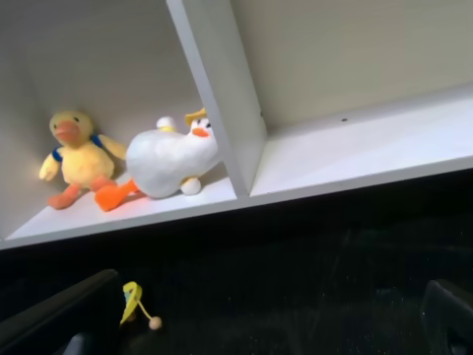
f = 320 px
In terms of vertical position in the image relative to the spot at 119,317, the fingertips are further up.
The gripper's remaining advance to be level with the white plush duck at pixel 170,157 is 9.3 inches.
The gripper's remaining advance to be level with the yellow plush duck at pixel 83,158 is 12.4 inches.
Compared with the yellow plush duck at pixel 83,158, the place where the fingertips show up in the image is lower.
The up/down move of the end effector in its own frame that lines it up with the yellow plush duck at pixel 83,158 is 4.1 inches down.
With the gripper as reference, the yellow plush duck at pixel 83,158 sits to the left.
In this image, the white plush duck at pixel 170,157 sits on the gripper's left.
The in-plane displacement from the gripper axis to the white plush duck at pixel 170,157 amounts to 4.6 inches left and 2.6 inches down.
